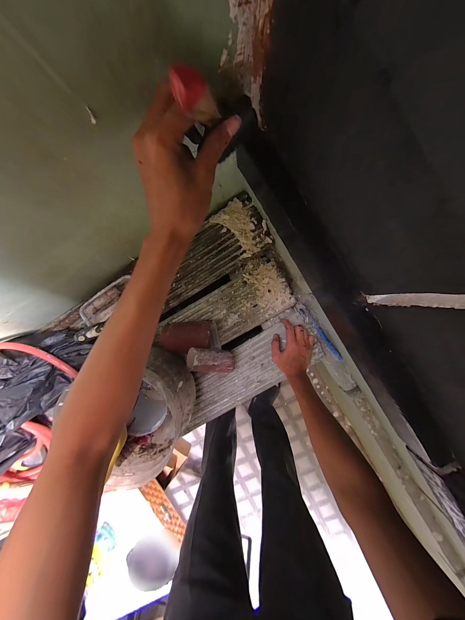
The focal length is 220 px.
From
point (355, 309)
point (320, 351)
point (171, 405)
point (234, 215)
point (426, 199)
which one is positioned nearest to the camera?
point (426, 199)

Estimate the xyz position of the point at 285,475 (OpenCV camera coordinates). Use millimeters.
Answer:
(156, 483, 638)

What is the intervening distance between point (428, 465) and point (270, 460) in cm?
43.5

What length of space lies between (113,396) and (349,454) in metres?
0.367

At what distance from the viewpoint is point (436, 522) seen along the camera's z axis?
0.627m

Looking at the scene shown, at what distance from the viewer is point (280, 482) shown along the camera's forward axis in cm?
62.2

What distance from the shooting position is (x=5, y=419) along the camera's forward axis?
18.01 inches

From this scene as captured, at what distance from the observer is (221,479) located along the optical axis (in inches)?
24.55

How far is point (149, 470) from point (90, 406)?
323mm

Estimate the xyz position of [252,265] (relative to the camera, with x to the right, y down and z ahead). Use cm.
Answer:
(5.3, -11.9, 58.9)

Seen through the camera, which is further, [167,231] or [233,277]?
[233,277]

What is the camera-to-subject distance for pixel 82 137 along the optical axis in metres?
0.220

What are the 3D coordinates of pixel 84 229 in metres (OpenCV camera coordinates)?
(-0.232, -0.126, 0.341)

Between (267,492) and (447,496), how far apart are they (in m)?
0.412

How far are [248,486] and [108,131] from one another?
1546mm

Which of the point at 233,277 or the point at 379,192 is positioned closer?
the point at 379,192

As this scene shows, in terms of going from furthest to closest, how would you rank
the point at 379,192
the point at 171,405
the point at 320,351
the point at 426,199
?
1. the point at 320,351
2. the point at 171,405
3. the point at 379,192
4. the point at 426,199

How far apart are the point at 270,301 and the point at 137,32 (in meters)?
0.487

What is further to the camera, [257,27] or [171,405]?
[171,405]

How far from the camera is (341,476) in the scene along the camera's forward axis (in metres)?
0.338

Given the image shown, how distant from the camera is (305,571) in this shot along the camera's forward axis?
0.472 metres

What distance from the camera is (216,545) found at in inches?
18.66

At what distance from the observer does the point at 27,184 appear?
23.6 centimetres
